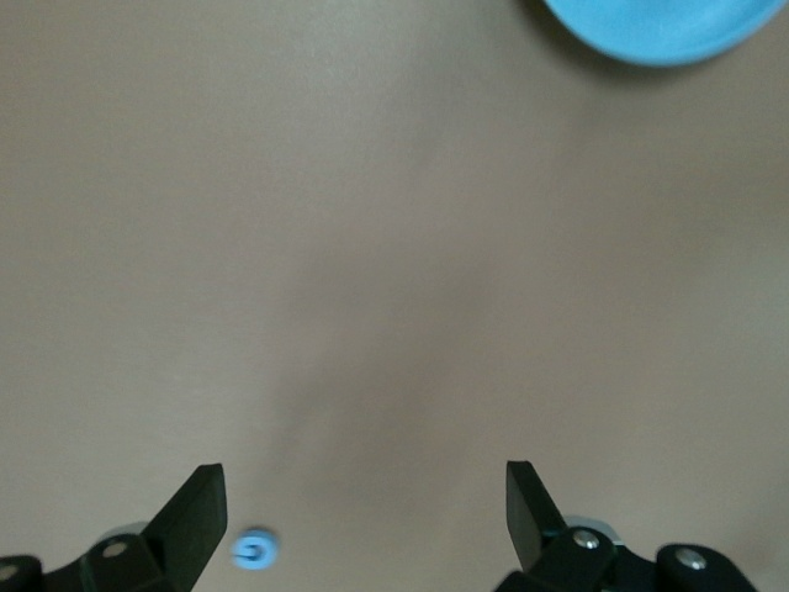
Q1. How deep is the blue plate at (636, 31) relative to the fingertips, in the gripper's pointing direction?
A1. 15.9 centimetres

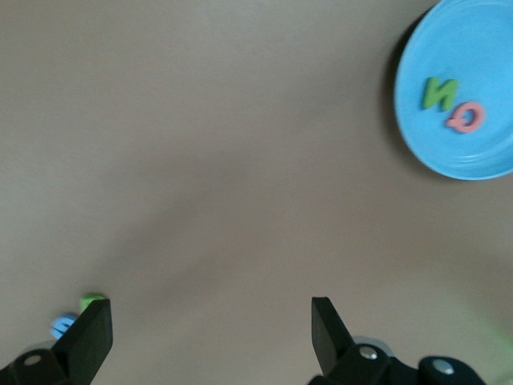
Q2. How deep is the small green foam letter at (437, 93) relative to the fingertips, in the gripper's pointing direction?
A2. 19.8 centimetres

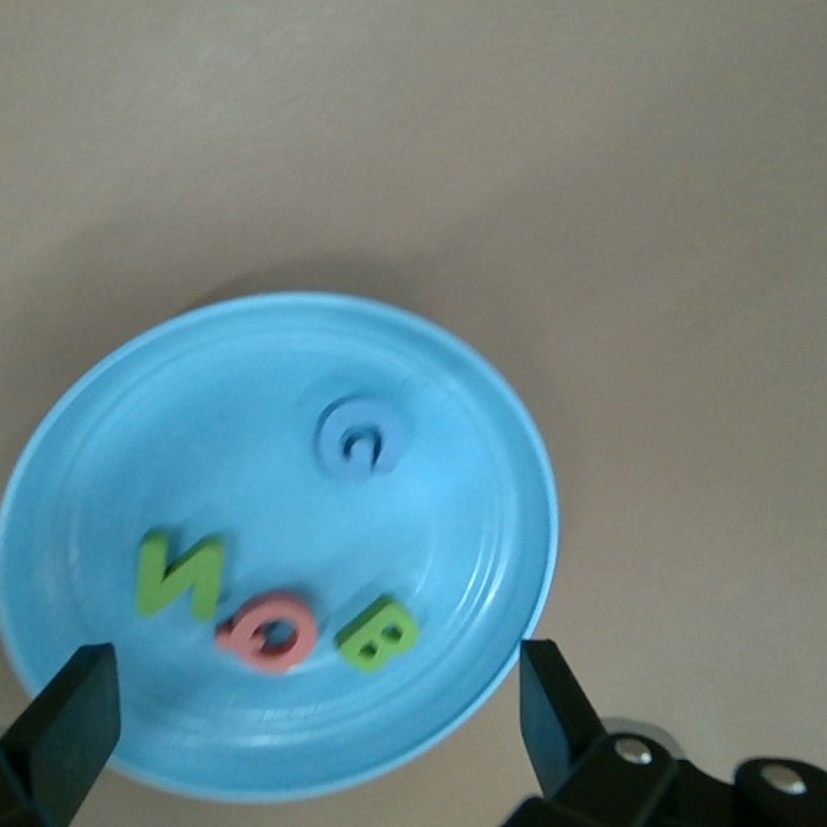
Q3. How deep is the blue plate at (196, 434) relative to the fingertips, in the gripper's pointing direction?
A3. 8.2 centimetres

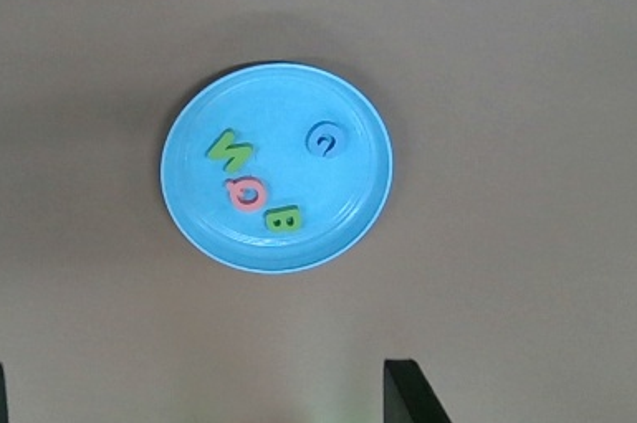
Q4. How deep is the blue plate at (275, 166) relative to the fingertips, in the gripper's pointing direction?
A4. 40.6 centimetres

